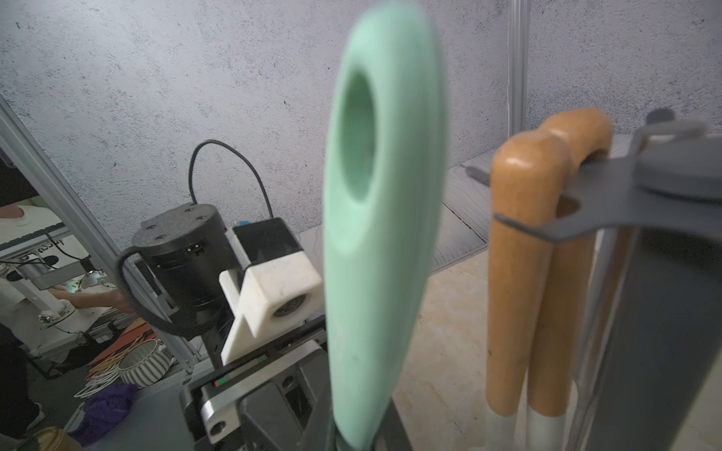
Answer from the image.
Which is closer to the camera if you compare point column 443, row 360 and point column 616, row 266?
point column 616, row 266
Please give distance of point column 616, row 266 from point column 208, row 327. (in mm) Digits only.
246
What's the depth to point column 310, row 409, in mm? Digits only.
157
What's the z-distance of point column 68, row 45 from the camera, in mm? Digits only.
399
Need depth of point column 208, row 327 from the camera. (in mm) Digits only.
206
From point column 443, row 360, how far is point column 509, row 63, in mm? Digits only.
692
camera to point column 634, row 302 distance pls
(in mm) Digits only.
75
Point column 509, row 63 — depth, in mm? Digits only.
643
